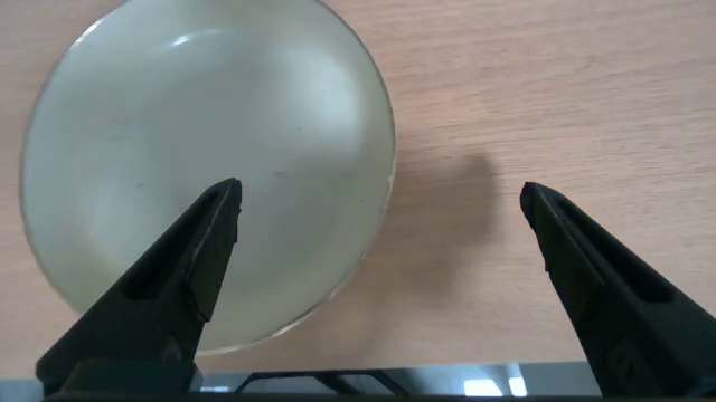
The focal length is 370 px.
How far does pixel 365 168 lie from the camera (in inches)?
6.31

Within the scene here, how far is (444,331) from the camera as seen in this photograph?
0.141 m

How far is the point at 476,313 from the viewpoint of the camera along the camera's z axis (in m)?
0.142

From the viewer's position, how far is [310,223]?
158mm

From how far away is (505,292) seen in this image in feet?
0.469

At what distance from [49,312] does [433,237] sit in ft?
0.561

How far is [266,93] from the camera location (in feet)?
0.578

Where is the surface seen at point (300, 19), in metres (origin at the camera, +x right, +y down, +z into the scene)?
(-0.027, -0.083, 0.169)

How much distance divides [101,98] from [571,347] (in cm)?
22.9

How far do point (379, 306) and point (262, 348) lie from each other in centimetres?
5.0

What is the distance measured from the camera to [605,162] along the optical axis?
15.2 centimetres

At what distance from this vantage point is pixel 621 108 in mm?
158

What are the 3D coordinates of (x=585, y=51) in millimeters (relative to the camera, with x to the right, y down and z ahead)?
(104, -67, 166)

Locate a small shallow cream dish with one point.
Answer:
(207, 178)

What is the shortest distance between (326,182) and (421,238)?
4.8cm
